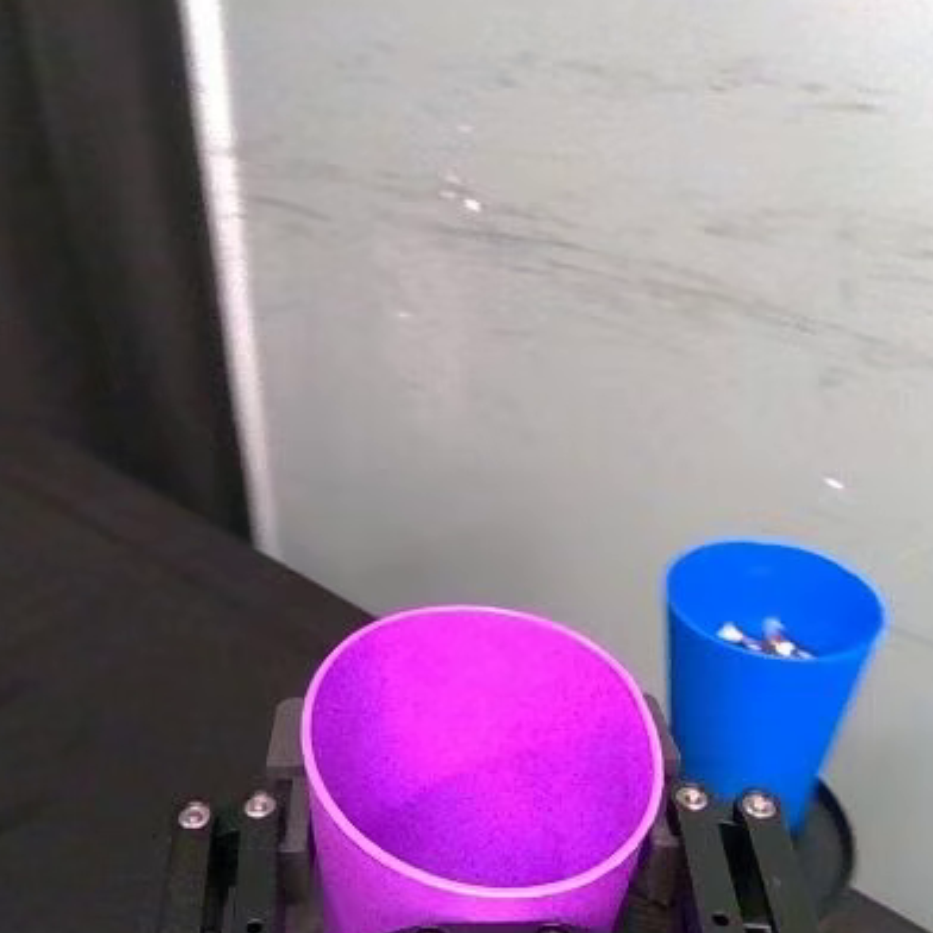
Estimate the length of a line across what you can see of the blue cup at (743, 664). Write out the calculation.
Real size ≈ 5.5 cm
Opposite edges: (668, 631), (846, 709)
Size in pixels = √((846 - 668)² + (709 - 631)²) = 194 px
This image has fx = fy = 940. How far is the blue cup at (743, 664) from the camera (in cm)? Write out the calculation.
Distance = focal length · real size / size in pixels = 940 · 5.5 / 194 = 26.6 cm
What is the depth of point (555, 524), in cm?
80.7
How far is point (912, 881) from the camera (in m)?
0.672
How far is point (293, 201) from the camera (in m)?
0.920
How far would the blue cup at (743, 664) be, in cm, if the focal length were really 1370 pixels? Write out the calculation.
Distance = focal length · real size / size in pixels = 1370 · 5.5 / 194 = 38.8 cm
